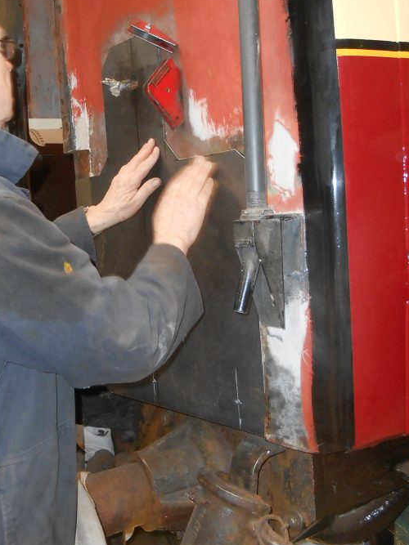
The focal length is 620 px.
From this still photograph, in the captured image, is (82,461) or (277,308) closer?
(277,308)

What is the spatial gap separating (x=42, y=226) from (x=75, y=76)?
1.02 m

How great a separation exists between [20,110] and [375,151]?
1.15 metres

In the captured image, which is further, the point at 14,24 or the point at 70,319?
the point at 14,24

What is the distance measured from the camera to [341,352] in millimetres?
1332

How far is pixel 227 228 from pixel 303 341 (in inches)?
12.7

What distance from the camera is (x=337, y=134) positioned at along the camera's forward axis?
127cm

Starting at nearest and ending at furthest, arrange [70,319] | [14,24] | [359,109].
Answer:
[70,319]
[359,109]
[14,24]

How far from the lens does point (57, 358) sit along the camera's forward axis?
1.11m

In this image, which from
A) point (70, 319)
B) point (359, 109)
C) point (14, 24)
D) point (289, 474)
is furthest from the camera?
point (14, 24)

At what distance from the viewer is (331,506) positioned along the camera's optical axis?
1.51 meters

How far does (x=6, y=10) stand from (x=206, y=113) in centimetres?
94

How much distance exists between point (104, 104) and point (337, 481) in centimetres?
123

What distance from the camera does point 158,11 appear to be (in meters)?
1.61

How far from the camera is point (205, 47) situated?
1.49 meters

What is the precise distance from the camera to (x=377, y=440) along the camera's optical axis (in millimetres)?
1425

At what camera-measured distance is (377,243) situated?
135cm

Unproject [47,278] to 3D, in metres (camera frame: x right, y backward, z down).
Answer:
(-0.27, -1.07, 0.01)

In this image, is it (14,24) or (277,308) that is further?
(14,24)

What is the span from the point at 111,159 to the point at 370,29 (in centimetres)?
88

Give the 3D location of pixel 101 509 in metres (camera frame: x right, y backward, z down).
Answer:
(-0.27, -1.65, 0.61)

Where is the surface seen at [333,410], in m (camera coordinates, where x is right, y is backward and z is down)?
(0.28, -1.37, 0.29)

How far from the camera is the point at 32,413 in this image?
4.08ft
